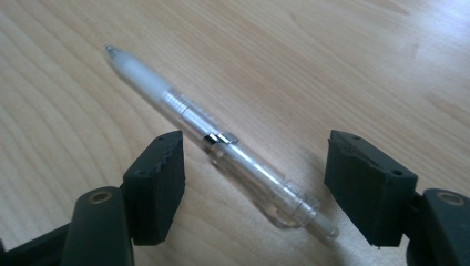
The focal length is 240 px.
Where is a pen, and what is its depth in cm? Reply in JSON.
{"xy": [289, 207], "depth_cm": 9.8}
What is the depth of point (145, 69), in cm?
12.7
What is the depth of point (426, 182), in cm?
10.7
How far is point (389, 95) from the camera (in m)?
0.13
